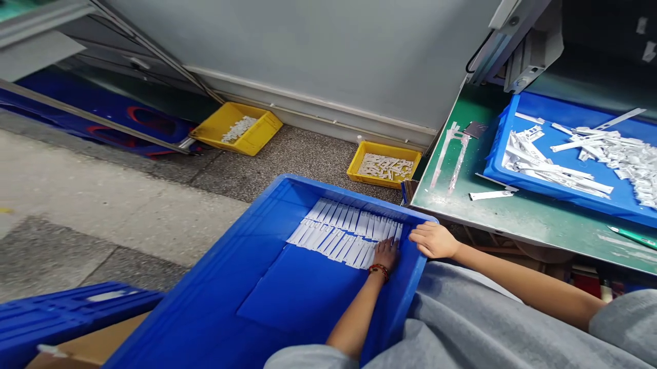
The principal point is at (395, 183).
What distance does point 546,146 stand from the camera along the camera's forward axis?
1.612 feet

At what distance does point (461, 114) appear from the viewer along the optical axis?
52.6 cm

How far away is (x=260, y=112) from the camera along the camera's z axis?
56.65 inches

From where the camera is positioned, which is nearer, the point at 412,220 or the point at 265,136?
the point at 412,220

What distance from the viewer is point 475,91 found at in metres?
0.58

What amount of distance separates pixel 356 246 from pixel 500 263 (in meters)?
0.44

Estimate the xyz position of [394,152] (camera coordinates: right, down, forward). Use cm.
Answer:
(-1.0, -34.2, 139.5)

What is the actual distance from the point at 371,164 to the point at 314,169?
47.7 cm

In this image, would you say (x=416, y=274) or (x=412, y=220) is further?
(x=412, y=220)

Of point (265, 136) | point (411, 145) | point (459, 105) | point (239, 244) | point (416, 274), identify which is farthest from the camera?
point (265, 136)

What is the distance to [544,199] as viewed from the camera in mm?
425

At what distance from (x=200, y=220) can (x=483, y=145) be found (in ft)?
6.72

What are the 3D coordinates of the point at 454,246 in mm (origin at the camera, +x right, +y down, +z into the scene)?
(125, 178, 356)

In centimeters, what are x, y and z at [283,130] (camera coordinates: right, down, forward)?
(-103.9, -64.9, 155.1)

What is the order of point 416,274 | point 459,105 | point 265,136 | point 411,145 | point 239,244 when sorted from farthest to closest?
point 265,136
point 411,145
point 459,105
point 239,244
point 416,274

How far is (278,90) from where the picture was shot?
1.06 metres

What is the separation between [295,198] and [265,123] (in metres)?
1.43

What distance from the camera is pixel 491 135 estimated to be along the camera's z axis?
1.642 feet

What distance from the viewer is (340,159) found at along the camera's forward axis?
1.46m

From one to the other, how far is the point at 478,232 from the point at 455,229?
17.2 centimetres

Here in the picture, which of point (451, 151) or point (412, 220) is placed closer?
point (451, 151)

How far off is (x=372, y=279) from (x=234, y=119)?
213.6 centimetres

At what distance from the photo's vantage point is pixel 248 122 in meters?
1.61
